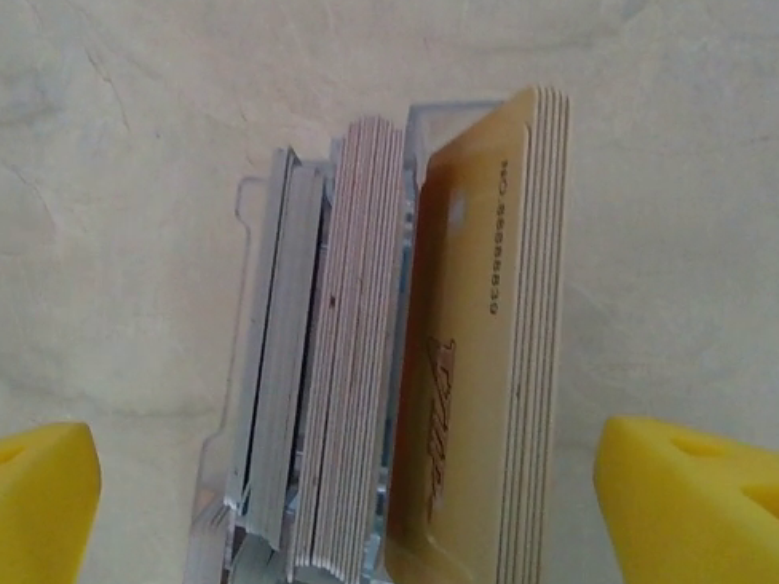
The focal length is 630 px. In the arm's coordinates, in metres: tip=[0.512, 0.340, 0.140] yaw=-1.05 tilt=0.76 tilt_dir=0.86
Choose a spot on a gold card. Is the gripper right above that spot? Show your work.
Gold card: at (470, 361)
Spot straight below the gripper: (381, 440)
Offset right in the image ≈ 0.017 m
Offset up in the image ≈ 0.013 m
Image right, in the arm's axes = (cos(yaw), sin(yaw)) = (cos(-1.05), sin(-1.05)) = (0.498, -0.867)
Image up, in the arm's axes = (-sin(yaw), cos(yaw)) = (0.867, 0.498)
Move = offset right · image right + offset up · image up = 0.017 · (0.498, -0.867) + 0.013 · (0.867, 0.498) = (0.020, -0.008) m
Goal = tip + move = (0.512, 0.340) + (0.020, -0.008) = (0.532, 0.332) m
Distance to move = √(0.020² + (-0.008)²) = 0.022 m
Lined up (within 0.02 m)? 0.022 ≥ 0.02, so no
